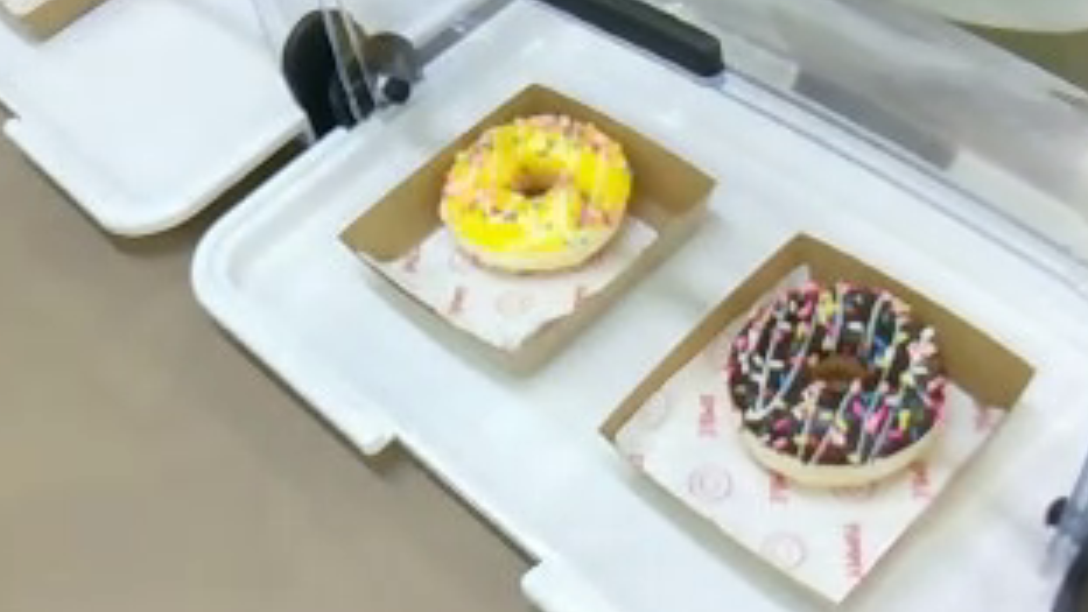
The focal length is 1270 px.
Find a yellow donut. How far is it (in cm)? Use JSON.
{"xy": [540, 190], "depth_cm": 63.0}
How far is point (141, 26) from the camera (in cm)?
84.6
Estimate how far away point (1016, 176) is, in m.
0.361
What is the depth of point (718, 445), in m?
0.528
